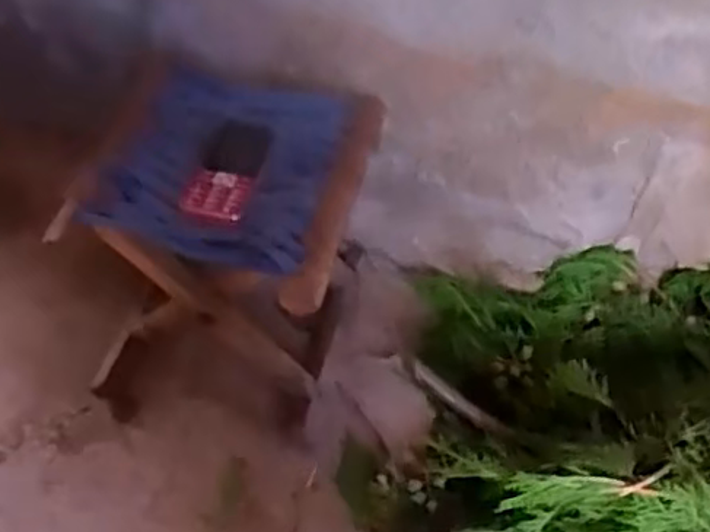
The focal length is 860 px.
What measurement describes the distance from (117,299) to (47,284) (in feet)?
0.301

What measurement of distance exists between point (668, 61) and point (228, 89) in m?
0.445

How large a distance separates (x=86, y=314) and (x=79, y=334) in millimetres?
24

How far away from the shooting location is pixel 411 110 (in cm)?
94.8

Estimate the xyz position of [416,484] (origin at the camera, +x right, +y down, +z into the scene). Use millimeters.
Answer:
(58, 208, 812)

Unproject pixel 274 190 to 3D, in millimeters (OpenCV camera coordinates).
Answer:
(-73, -69, 789)

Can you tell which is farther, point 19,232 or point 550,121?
point 19,232

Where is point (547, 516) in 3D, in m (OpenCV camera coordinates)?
(0.153, 0.199, 0.674)

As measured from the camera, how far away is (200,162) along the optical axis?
759mm

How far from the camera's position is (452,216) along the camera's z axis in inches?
40.09

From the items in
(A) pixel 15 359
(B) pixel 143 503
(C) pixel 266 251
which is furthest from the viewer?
(A) pixel 15 359

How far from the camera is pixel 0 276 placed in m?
0.970

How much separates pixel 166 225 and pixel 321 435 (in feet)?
0.895

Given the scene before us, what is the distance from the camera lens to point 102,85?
108.3cm

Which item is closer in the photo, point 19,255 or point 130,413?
point 130,413

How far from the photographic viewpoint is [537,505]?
0.673m

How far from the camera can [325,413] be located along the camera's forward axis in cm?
85.8

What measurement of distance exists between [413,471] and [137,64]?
0.584 metres

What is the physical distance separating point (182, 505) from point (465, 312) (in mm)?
364

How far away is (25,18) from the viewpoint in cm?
102.6

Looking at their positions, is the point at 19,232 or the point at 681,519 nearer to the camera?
the point at 681,519

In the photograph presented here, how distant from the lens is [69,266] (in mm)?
959

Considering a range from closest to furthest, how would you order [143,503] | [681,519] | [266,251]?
[681,519]
[266,251]
[143,503]
